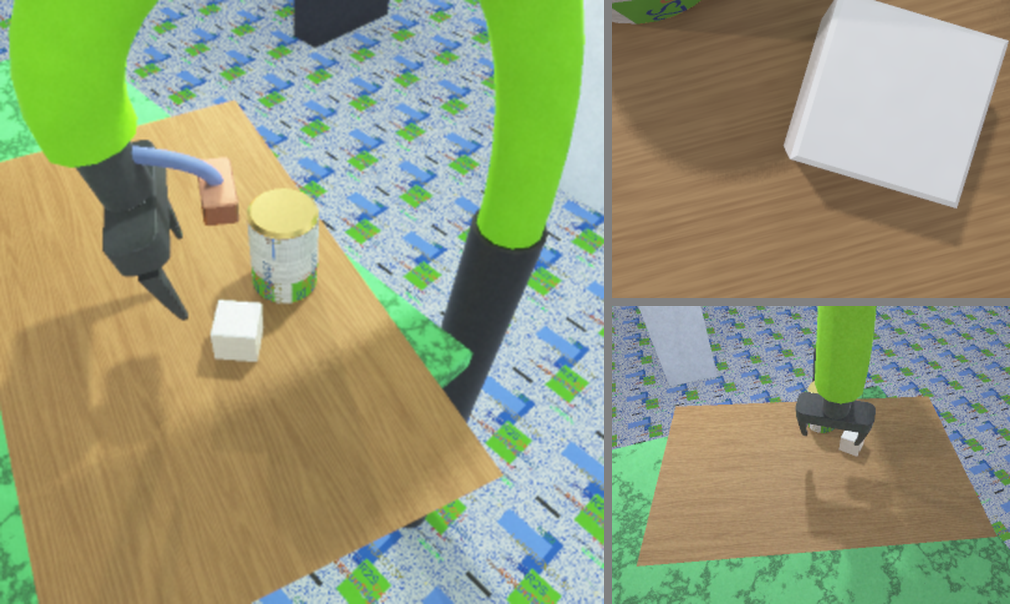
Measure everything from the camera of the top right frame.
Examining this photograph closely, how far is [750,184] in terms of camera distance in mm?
169

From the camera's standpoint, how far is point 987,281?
0.180 m

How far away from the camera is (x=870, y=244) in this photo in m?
0.175

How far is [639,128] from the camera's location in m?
0.164

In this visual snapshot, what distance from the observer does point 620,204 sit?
16.5 cm

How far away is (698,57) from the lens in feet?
0.537

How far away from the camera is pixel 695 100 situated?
165 millimetres
